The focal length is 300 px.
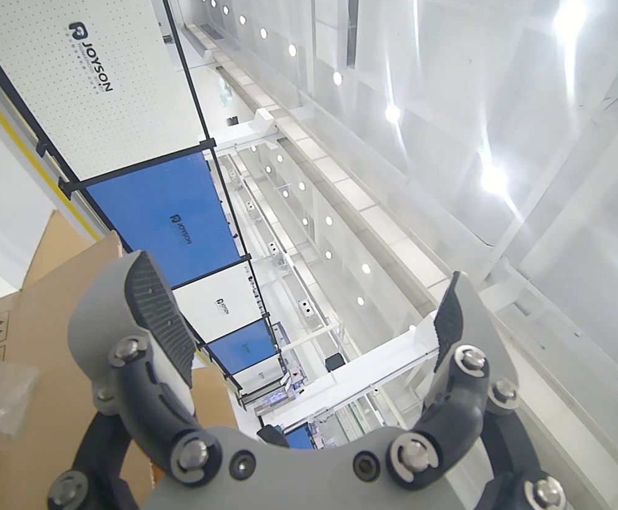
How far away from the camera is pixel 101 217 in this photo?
7.976ft

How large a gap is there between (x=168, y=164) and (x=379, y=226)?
21.935ft

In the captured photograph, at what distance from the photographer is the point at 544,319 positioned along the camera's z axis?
5897 millimetres

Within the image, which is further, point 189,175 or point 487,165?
point 487,165

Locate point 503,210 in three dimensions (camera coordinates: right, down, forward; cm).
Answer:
(399.6, -90.6, 602.0)

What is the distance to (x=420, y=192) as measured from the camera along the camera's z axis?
291.97 inches

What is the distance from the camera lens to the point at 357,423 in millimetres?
8927

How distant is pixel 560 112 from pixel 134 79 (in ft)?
19.22

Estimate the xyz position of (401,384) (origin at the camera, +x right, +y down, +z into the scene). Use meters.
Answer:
(2.864, 4.035, 9.055)

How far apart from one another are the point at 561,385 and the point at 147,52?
8110mm

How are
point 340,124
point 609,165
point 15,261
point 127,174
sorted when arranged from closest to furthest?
point 15,261 → point 127,174 → point 609,165 → point 340,124

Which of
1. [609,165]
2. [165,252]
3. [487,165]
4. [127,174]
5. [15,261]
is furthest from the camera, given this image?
[487,165]

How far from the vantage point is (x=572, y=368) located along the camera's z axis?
5537 millimetres

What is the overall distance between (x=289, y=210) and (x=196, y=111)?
9291mm

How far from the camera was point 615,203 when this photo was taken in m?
4.16

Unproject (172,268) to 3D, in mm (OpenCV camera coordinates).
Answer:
(-1488, 144, 3155)

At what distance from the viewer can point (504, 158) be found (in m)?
5.57

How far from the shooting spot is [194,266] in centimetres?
329.6

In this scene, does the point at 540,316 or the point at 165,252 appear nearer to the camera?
the point at 165,252

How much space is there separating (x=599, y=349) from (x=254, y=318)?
241.02 inches

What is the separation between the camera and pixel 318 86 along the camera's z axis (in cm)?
942.5

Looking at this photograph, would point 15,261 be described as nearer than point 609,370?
Yes

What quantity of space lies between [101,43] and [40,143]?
2.680ft
